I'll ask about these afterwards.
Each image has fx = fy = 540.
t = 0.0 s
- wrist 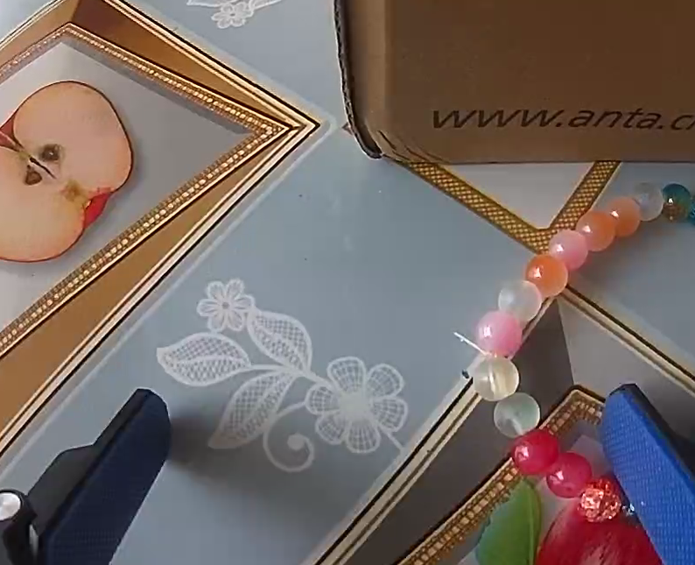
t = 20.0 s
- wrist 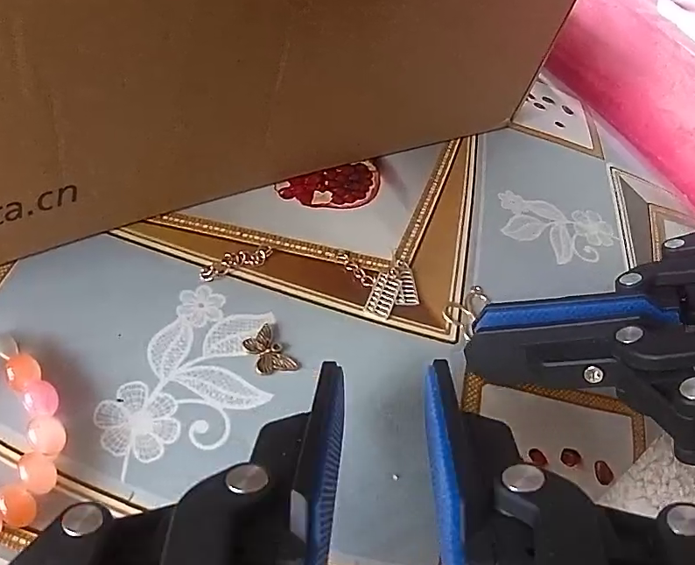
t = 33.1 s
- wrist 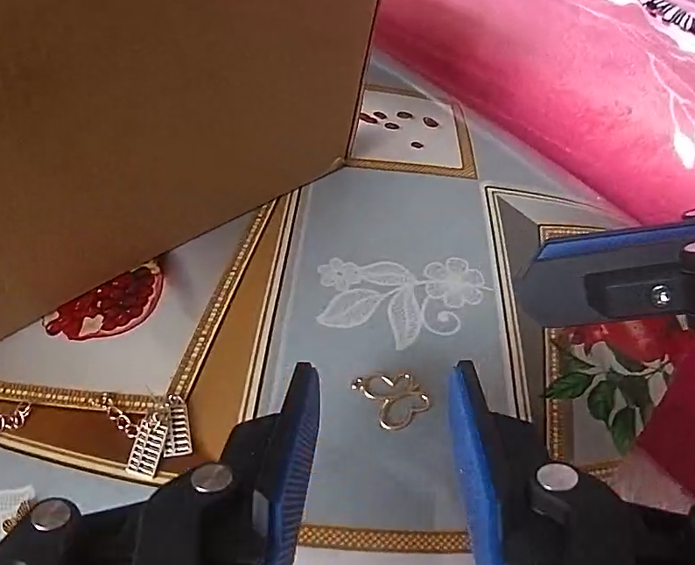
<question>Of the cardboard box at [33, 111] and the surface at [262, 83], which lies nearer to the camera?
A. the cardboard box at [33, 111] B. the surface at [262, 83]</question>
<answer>A. the cardboard box at [33, 111]</answer>
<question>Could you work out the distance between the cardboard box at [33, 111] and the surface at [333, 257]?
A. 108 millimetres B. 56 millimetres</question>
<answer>A. 108 millimetres</answer>
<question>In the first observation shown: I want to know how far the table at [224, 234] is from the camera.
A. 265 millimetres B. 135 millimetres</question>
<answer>B. 135 millimetres</answer>
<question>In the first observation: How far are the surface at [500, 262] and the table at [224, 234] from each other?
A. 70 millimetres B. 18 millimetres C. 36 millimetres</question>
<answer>A. 70 millimetres</answer>
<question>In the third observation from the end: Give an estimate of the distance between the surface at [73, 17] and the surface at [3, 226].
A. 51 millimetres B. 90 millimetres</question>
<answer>B. 90 millimetres</answer>
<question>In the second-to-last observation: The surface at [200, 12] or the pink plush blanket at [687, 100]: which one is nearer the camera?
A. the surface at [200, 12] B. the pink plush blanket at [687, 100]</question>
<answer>A. the surface at [200, 12]</answer>
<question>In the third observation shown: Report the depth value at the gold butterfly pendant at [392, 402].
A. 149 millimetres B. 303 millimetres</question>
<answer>A. 149 millimetres</answer>
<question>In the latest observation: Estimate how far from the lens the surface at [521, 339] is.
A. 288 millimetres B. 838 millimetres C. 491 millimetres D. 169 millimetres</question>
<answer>D. 169 millimetres</answer>
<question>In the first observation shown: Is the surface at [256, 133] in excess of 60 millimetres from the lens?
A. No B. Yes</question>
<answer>B. Yes</answer>
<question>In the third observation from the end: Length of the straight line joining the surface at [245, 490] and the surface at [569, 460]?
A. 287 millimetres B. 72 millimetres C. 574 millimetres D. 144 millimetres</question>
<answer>B. 72 millimetres</answer>
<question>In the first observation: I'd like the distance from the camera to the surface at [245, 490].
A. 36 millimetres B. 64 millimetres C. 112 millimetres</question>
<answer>C. 112 millimetres</answer>
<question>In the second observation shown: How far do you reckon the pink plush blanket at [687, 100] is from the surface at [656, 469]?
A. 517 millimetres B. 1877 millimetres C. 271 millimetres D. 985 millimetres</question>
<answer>C. 271 millimetres</answer>
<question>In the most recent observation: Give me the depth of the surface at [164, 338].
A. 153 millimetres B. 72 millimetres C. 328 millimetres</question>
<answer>A. 153 millimetres</answer>
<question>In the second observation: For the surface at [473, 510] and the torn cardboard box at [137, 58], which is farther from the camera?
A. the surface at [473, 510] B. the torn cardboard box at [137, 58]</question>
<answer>B. the torn cardboard box at [137, 58]</answer>
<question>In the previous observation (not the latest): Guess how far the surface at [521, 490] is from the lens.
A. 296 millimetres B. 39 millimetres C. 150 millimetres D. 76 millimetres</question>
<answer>D. 76 millimetres</answer>
